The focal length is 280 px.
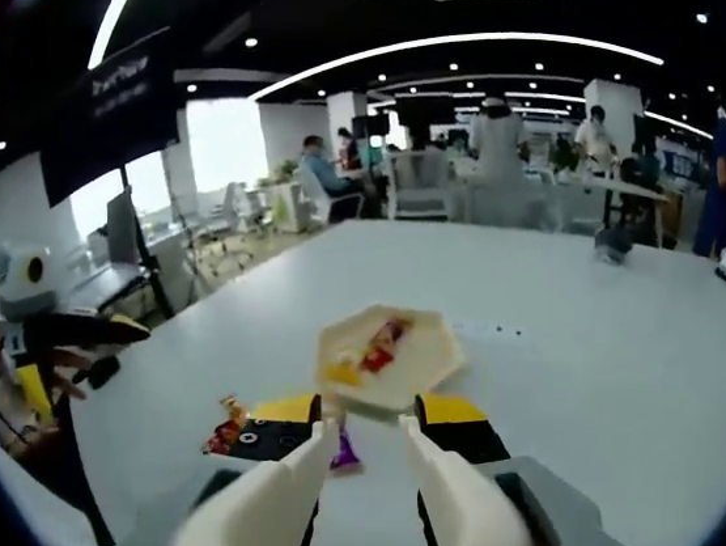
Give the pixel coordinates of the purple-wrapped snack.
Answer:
(343, 453)

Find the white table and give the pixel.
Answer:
[627,362]

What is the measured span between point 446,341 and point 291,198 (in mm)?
3763

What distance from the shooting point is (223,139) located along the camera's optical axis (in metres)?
4.329

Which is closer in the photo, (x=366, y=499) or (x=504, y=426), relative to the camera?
(x=366, y=499)

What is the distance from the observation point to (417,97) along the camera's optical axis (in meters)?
2.326

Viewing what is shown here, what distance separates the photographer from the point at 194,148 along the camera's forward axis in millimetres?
3894

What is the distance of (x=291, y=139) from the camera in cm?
560.3

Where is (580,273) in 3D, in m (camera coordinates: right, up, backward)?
(0.523, -0.003, -0.521)

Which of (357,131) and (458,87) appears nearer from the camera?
(357,131)

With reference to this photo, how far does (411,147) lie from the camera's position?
1.808m

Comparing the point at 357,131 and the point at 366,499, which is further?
the point at 357,131

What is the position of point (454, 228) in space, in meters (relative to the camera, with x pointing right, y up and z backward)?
(0.318, 0.154, -0.919)

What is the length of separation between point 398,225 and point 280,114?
18.877ft

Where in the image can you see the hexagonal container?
(385, 355)

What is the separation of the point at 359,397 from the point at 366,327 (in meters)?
0.162

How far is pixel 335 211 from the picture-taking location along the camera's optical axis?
7.629 feet

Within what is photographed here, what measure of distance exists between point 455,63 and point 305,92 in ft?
11.195

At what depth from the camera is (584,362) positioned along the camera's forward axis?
0.297 metres

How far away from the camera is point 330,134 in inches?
245.78
